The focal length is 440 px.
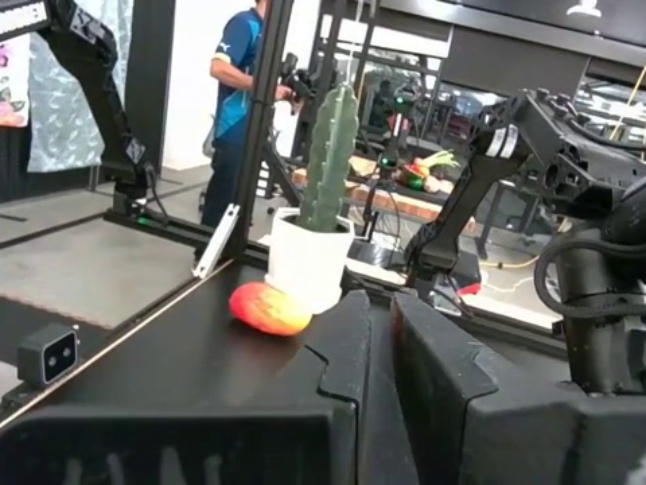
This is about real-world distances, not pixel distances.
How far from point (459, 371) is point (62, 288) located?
248.5 centimetres

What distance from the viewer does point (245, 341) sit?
59.1 cm

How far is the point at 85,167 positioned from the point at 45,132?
1.560 feet

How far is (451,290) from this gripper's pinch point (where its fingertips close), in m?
0.742

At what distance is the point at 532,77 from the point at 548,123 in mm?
3841

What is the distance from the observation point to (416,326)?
82mm

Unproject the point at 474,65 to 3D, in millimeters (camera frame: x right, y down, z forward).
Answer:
(1292, -1509, 3640)

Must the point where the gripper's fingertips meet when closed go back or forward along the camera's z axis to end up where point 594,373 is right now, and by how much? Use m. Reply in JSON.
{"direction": "forward", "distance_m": 0.155}

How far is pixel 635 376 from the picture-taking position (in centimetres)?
25.4

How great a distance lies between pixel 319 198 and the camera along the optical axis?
0.668m

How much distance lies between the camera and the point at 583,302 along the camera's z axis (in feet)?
0.920

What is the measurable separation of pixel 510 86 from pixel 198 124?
2.758 metres

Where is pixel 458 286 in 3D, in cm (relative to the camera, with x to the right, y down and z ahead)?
(26.5, 8.5, 84.6)

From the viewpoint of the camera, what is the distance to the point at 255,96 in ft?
2.421

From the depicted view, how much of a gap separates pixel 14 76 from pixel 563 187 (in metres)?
3.056

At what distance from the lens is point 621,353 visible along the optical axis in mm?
258

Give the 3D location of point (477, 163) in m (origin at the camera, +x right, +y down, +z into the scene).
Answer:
(0.208, -0.106, 0.580)

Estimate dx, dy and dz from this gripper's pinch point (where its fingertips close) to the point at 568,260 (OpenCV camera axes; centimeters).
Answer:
(15.7, -0.4, 19.1)

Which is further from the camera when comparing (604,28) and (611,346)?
(604,28)

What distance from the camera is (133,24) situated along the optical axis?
330.0 cm

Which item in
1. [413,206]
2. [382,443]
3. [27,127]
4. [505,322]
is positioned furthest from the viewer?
[27,127]

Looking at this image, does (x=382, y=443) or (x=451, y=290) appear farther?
(x=451, y=290)

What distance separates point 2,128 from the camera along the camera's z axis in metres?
2.609

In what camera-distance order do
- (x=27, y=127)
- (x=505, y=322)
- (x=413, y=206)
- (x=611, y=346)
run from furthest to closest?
1. (x=27, y=127)
2. (x=413, y=206)
3. (x=505, y=322)
4. (x=611, y=346)

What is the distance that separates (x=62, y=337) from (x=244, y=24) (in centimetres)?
193.7

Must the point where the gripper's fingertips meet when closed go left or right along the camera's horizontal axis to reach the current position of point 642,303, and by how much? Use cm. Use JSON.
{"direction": "right", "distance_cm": 18.5}
